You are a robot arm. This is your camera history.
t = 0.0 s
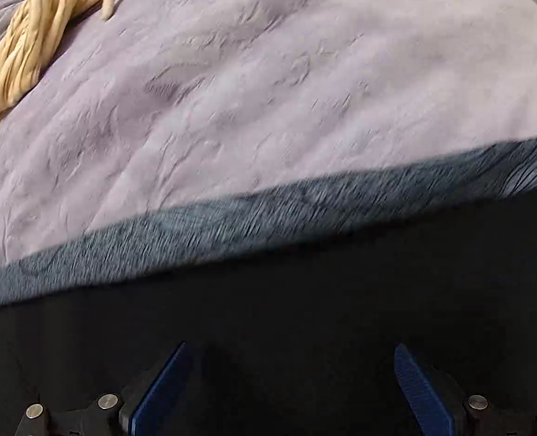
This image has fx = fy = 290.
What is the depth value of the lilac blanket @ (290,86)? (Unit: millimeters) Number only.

187

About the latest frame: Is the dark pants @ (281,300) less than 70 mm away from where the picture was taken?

No

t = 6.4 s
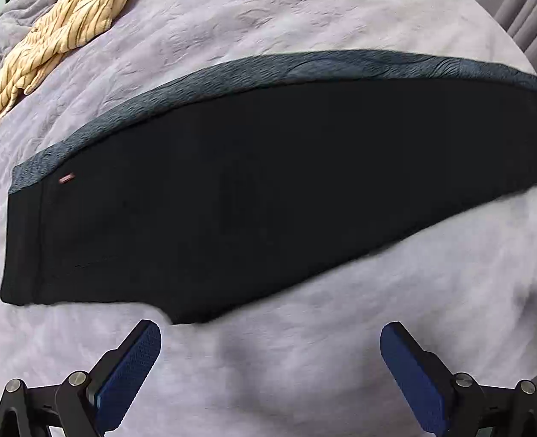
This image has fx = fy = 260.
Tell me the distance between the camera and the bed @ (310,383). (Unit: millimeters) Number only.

129

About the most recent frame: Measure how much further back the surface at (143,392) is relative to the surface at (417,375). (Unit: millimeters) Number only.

74

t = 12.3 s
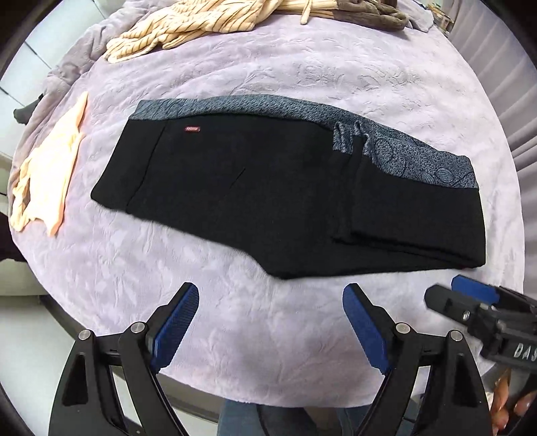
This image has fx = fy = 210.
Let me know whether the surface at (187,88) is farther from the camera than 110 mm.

Yes

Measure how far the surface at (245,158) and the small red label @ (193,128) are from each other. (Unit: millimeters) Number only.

88

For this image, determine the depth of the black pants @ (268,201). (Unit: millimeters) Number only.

197

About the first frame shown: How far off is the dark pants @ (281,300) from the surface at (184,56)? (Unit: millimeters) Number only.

204

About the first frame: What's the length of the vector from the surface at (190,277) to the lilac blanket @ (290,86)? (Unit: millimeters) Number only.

143

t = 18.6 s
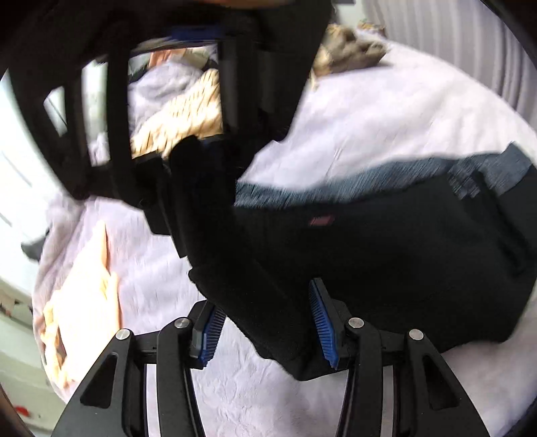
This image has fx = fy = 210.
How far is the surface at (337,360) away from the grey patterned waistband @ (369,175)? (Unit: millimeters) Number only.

168

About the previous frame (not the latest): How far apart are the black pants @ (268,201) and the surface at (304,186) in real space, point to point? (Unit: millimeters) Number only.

37

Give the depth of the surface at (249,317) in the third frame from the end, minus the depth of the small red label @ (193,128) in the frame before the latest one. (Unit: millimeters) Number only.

-86

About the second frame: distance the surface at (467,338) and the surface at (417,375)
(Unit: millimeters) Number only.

99

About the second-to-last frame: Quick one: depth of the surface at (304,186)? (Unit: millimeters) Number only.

197

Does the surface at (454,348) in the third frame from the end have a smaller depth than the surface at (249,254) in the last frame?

No

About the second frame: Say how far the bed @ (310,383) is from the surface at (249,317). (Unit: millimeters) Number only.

53

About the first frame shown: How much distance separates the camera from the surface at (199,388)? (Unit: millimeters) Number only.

132

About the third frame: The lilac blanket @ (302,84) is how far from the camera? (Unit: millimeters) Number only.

241

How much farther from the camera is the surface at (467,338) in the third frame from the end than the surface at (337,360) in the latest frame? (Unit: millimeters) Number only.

60

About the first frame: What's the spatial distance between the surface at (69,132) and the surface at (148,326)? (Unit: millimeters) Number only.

196

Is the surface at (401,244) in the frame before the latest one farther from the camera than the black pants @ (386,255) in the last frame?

Yes

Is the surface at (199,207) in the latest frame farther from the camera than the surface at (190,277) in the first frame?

No

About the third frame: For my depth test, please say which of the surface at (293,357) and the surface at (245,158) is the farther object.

surface at (245,158)

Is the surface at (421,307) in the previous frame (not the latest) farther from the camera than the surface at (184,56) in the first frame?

No

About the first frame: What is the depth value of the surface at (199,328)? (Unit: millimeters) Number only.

152

